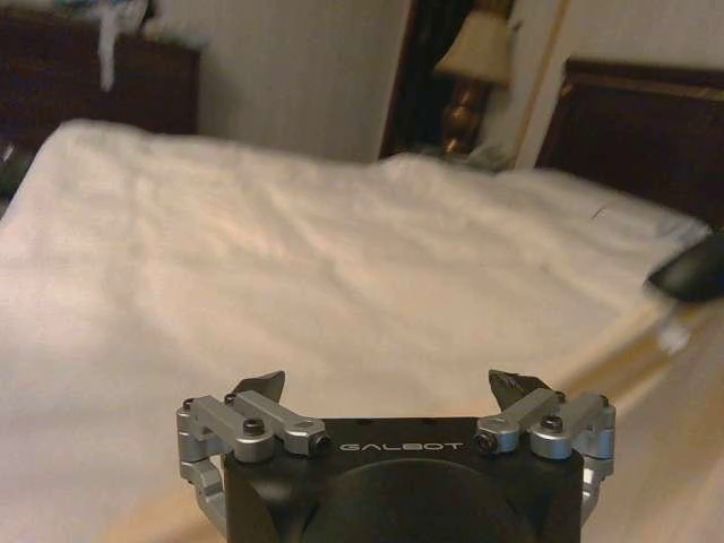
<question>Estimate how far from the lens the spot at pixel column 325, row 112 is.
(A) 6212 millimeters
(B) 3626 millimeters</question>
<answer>(B) 3626 millimeters</answer>
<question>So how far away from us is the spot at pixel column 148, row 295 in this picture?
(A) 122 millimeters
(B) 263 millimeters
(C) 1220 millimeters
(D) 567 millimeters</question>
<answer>(D) 567 millimeters</answer>
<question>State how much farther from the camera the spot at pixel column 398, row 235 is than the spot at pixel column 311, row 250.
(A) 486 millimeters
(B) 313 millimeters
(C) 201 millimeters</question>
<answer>(C) 201 millimeters</answer>
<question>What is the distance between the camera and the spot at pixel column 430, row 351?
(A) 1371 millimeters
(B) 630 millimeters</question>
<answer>(B) 630 millimeters</answer>
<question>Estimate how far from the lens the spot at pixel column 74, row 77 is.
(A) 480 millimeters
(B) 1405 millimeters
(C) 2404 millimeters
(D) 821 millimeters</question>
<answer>(C) 2404 millimeters</answer>
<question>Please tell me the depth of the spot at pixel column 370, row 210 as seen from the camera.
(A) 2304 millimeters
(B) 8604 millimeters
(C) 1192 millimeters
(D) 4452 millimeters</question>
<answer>(C) 1192 millimeters</answer>
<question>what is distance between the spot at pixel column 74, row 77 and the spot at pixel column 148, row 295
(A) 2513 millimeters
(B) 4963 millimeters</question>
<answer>(A) 2513 millimeters</answer>
